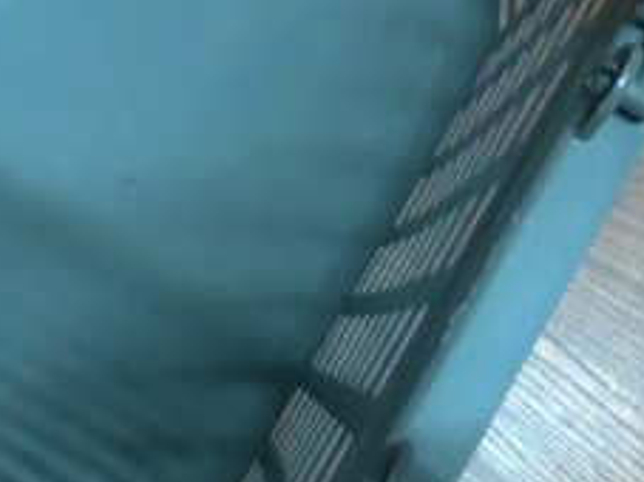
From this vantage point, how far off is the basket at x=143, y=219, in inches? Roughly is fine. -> 17 inches.
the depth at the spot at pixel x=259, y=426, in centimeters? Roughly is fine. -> 43 centimeters.
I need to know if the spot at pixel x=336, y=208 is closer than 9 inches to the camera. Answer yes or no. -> No.
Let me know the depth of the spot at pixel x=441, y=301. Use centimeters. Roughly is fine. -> 21 centimeters.
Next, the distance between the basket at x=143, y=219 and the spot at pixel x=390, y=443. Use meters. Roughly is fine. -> 0.28 meters.
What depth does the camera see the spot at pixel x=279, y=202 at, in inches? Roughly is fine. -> 17 inches.
